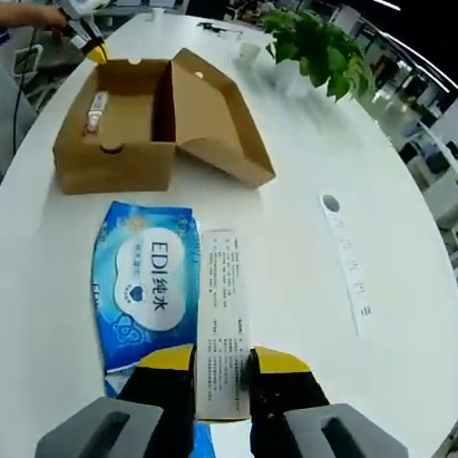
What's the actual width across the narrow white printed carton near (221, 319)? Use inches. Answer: ~1.0 inches
